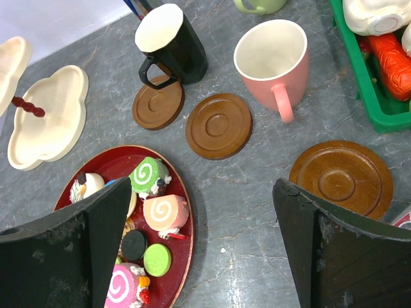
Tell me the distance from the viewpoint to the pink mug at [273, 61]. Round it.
13 in
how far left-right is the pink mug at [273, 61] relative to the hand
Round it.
right by 4 in
